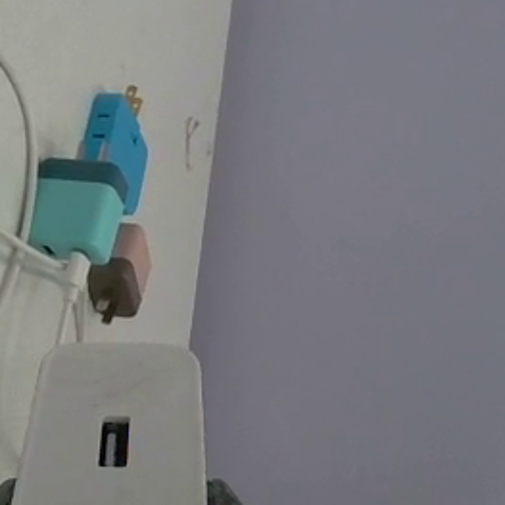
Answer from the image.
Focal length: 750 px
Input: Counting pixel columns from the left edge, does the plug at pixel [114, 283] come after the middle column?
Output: No.
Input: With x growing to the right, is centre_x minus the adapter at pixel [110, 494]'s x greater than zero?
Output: Yes.
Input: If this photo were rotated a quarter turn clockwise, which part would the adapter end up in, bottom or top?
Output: Top.
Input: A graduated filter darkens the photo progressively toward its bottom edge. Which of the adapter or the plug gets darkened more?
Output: The adapter.
